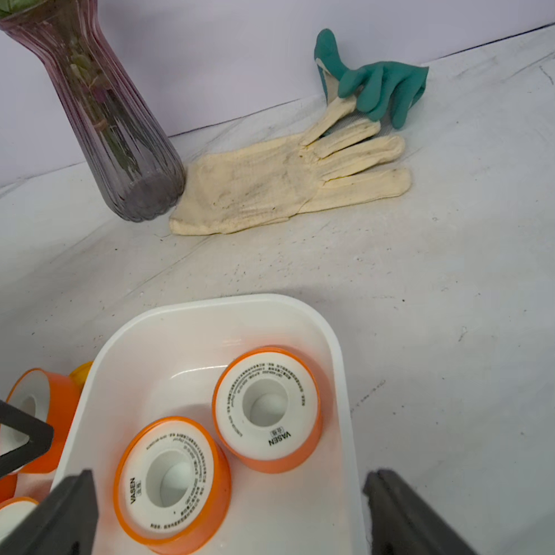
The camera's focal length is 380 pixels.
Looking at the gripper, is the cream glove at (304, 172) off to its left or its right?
Right
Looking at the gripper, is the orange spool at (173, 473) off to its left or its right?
Left
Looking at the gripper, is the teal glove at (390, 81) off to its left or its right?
Right
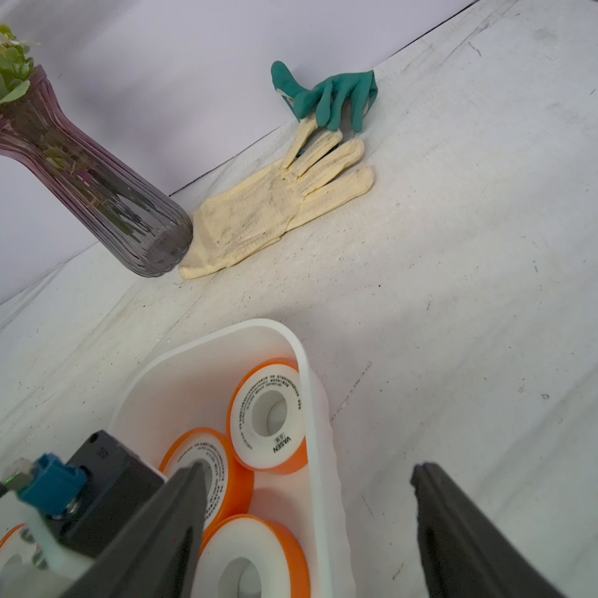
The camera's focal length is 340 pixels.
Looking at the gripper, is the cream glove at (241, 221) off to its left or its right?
Left
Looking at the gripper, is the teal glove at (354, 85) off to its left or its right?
Right
